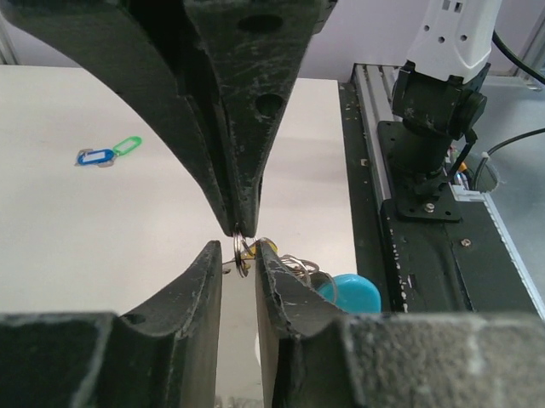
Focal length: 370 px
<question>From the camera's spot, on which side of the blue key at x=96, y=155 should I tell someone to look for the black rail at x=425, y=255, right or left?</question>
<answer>right</answer>
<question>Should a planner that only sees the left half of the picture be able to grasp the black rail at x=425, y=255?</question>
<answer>no</answer>
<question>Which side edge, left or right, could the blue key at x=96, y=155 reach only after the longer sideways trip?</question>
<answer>right</answer>
